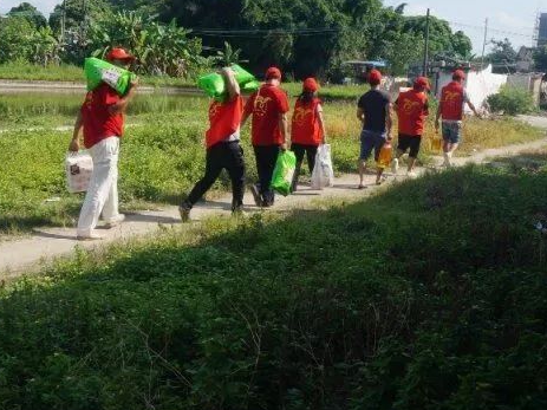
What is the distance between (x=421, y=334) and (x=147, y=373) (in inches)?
52.7

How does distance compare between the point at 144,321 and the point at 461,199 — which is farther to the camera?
the point at 461,199

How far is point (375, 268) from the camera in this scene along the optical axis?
667 cm

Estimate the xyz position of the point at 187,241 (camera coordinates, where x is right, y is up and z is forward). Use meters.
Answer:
(-0.85, -0.36, 8.55)

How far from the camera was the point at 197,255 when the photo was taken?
7.51 metres

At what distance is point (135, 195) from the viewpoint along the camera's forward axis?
36.1 ft

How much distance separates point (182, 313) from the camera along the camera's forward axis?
5257 millimetres

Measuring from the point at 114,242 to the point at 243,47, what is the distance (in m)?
46.2

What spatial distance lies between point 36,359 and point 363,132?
984cm

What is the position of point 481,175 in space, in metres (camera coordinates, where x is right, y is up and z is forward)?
(3.10, 0.45, 13.44)

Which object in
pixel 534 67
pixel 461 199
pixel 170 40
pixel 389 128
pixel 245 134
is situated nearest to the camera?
pixel 461 199

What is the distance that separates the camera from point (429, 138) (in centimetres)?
2058

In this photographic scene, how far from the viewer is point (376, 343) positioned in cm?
475

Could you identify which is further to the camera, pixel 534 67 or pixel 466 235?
pixel 534 67

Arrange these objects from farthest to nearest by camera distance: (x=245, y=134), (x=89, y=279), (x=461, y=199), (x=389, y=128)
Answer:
(x=245, y=134) → (x=389, y=128) → (x=461, y=199) → (x=89, y=279)

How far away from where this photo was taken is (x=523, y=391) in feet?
10.7

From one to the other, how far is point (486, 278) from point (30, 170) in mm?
7632

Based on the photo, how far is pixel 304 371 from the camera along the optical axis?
4270mm

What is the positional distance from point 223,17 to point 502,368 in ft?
169

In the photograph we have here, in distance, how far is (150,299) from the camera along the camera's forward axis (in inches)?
232

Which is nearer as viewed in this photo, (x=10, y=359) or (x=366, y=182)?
(x=10, y=359)

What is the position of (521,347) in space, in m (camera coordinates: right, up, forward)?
(0.99, -0.57, 3.62)

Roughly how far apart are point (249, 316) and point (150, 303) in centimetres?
85
